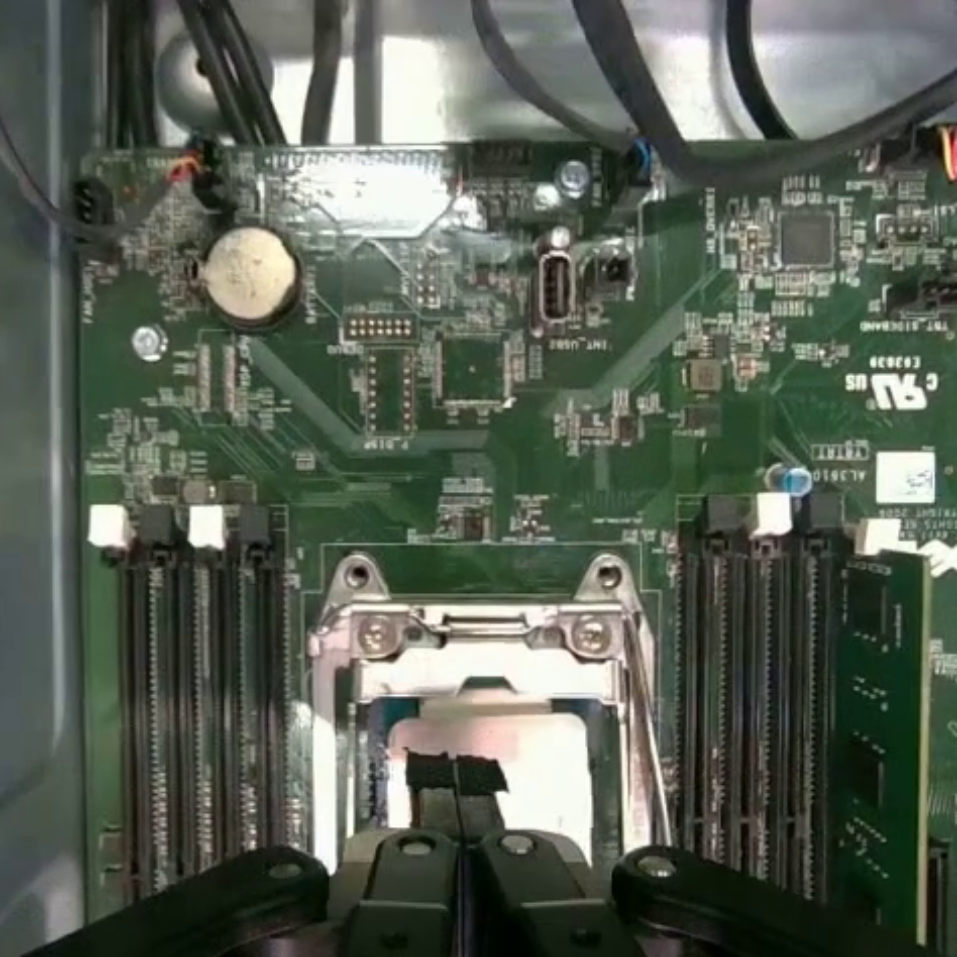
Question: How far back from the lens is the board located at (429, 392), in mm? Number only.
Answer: 180

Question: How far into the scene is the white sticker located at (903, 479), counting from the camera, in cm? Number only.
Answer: 17.8

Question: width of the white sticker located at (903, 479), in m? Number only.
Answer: 0.013

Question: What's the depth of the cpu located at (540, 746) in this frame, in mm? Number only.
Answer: 172

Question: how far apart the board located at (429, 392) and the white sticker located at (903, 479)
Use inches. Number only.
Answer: 4.3

